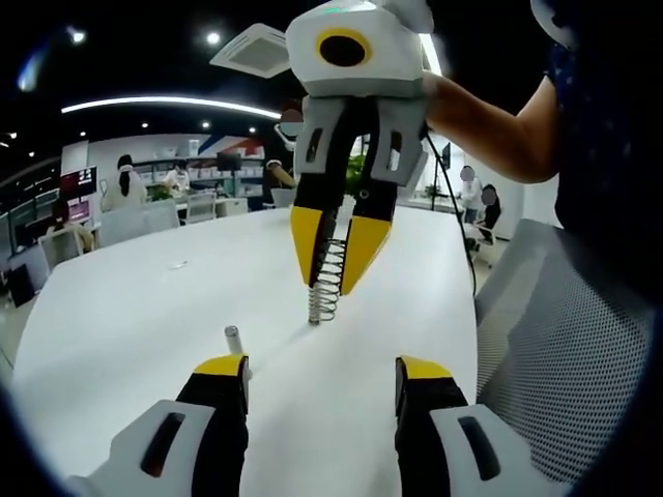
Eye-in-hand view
Of point [341, 377] and the pin seen at [233, 338], which lies nearer to the camera?
[A] the pin seen at [233, 338] [B] point [341, 377]
A
Of point [185, 197] and point [253, 168], which lies nearer to the camera?
[A] point [253, 168] [B] point [185, 197]
B
Of point [222, 94] and point [423, 345], which lies nearer to the camera?
[A] point [423, 345] [B] point [222, 94]
A
